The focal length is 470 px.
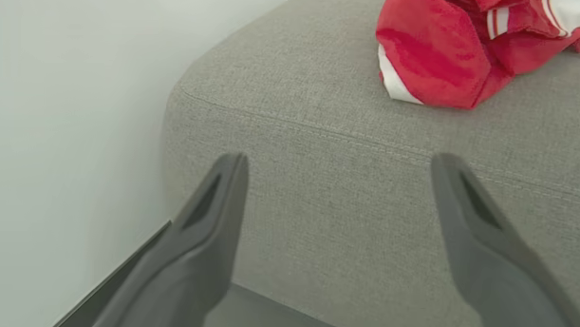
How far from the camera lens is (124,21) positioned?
543 millimetres

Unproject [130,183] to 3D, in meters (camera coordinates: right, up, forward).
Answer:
(-0.205, -0.025, 0.637)

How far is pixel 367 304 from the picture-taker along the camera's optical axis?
0.410 metres

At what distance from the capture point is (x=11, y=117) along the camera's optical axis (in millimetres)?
478

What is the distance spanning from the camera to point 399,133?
13.92 inches

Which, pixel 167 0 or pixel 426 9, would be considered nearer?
pixel 426 9

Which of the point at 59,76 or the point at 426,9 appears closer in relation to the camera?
the point at 426,9

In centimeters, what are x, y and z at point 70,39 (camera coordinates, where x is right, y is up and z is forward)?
(-22.8, 13.0, 49.8)

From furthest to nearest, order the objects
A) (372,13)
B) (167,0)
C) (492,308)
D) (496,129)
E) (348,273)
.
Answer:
(167,0)
(372,13)
(348,273)
(496,129)
(492,308)

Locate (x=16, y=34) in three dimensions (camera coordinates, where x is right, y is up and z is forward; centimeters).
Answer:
(-25.7, 12.2, 45.1)

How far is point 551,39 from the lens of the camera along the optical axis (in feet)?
1.093

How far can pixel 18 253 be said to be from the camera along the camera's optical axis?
0.537m

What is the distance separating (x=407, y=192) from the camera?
1.139ft

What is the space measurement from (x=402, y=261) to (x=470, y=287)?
29.5cm

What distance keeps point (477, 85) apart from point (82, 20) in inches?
16.08

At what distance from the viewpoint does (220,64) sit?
1.532ft

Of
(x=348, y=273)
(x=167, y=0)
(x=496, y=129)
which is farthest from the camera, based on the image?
(x=167, y=0)

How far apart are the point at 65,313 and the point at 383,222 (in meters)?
0.448

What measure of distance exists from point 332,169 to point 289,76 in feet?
0.326

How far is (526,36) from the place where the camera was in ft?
1.100

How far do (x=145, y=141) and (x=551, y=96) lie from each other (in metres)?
0.491

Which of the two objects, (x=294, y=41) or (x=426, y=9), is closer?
(x=426, y=9)

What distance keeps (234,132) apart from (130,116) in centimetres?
23.2
